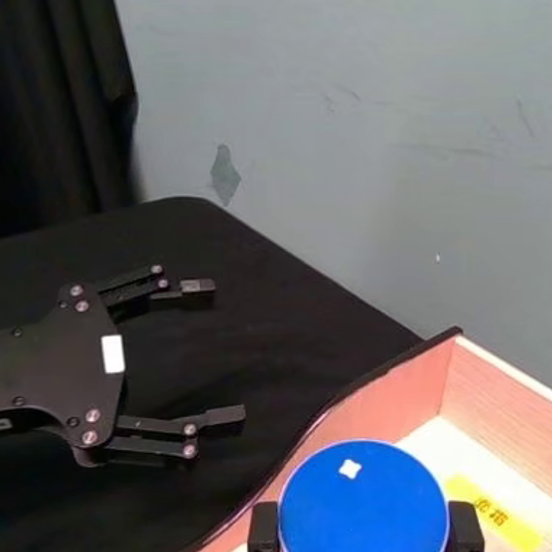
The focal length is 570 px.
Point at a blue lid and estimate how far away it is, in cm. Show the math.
Position in the image: (364, 518)
Opposite edges: (279, 518), (447, 518)
Size in pixels = 447 - 279 = 168 px
True size ≈ 4.5 cm
Depth = focal length · true size / size in pixels = 570 · 4.5 / 168 = 15.3 cm
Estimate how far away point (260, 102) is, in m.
0.583
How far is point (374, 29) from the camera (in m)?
0.435
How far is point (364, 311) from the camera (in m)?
0.551
